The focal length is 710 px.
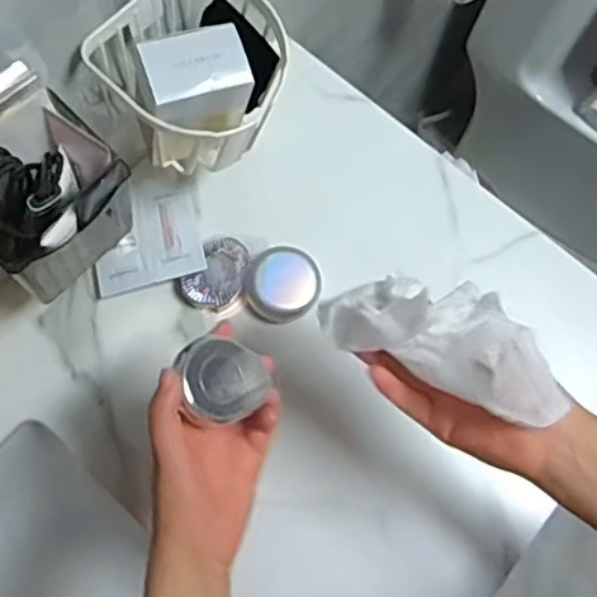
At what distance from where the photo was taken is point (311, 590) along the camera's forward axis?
0.574 metres

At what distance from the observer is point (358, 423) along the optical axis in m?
0.595

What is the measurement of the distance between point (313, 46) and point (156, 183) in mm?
339

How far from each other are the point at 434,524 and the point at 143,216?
35.7 centimetres

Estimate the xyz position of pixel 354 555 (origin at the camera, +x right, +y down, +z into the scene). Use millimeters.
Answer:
(44, 203, 580)

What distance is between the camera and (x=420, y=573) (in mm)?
572

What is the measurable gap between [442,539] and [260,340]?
0.703 ft

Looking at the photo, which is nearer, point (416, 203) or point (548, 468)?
point (548, 468)

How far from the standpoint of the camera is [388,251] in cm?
68.3

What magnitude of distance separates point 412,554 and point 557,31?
85.4 cm

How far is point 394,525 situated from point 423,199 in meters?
0.294

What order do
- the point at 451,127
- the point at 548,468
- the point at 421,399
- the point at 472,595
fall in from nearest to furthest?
the point at 548,468 < the point at 421,399 < the point at 472,595 < the point at 451,127

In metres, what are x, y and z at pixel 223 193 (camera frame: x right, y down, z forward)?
(-0.072, -0.102, 0.675)

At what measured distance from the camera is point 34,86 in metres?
0.427

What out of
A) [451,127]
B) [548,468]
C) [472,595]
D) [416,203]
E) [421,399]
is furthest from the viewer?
[451,127]

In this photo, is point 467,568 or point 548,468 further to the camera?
point 467,568

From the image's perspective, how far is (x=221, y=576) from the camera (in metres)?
0.423

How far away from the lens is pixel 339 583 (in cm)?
57.7

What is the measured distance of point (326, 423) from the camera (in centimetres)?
59.7

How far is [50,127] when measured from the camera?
18.17 inches

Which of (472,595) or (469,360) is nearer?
(469,360)

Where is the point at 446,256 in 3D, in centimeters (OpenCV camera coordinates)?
(13.9, -4.0, 66.7)

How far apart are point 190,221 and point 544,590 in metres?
0.943
